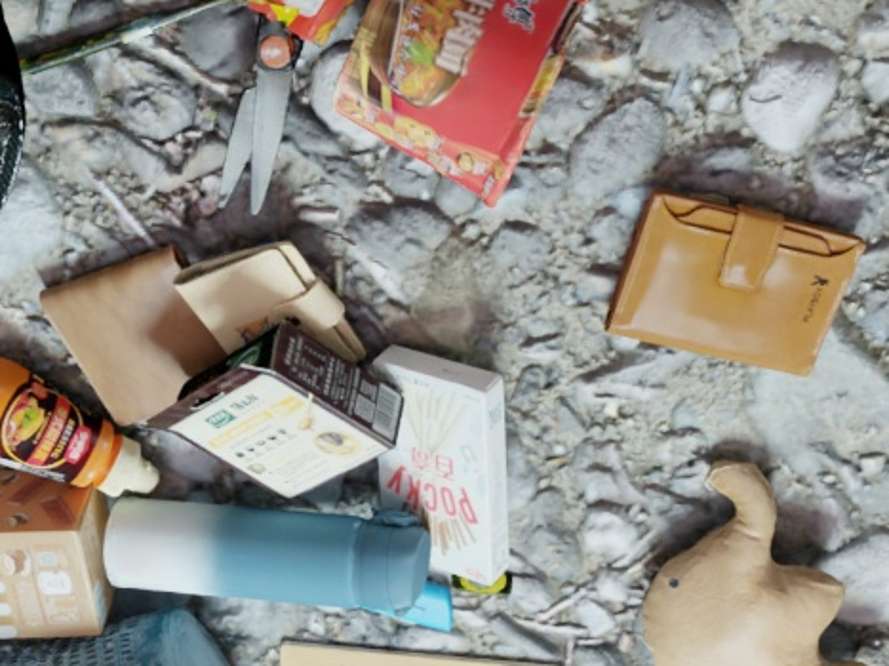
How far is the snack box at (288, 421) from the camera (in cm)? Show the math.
Edges: (144, 424), (402, 401)
Physical span across the line of sight: about 16.6 cm
Span in the image = sqrt((402 - 144)^2 + (424 - 401)^2) = 259 px
Focal length: about 1750 px
Distance from the camera = focal length * physical span / span in the image = 1750 * 16.6 / 259 = 112.2 cm
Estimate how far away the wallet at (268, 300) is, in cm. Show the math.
Edges: (175, 292), (343, 304)
Physical span across the line of sight: about 10.7 cm
Span in the image = sqrt((343 - 175)^2 + (304 - 292)^2) = 168 px
Distance from the camera = focal length * physical span / span in the image = 1750 * 10.7 / 168 = 111.5 cm
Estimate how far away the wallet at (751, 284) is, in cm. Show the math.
Edges: (627, 257), (837, 310)
Physical span across the line of sight: about 13.3 cm
Span in the image = sqrt((837 - 627)^2 + (310 - 257)^2) = 217 px
Distance from the camera = focal length * physical span / span in the image = 1750 * 13.3 / 217 = 107.3 cm
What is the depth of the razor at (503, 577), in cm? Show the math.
Edges: (500, 474), (499, 595)
Physical span across the line of sight: about 8.2 cm
Span in the image = sqrt((500 - 499)^2 + (595 - 474)^2) = 121 px
Distance from the camera = focal length * physical span / span in the image = 1750 * 8.2 / 121 = 118.6 cm
